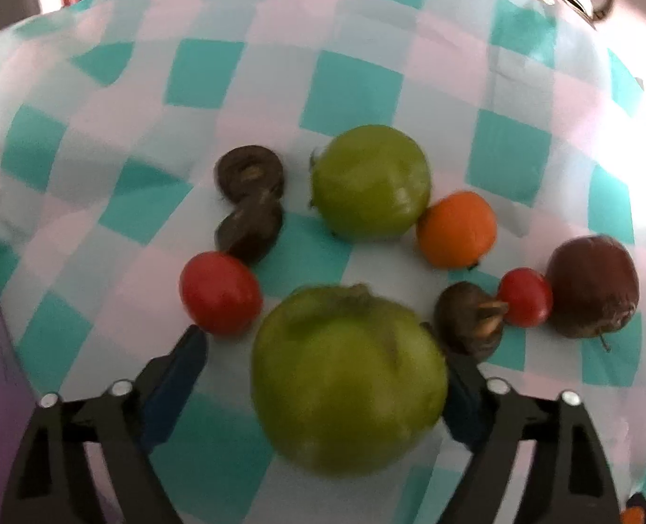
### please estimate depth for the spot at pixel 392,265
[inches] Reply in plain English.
The range from the camera to the spot at pixel 392,265 is 5.8 inches.

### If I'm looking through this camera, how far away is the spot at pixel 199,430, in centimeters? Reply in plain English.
The range from the camera to the spot at pixel 199,430 is 9.7 centimeters.

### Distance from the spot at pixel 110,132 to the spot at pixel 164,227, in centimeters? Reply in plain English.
As the crow flies, the spot at pixel 164,227 to the spot at pixel 110,132 is 9.1 centimeters.

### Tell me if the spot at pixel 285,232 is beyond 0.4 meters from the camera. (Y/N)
N

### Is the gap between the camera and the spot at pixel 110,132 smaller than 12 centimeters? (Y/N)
N

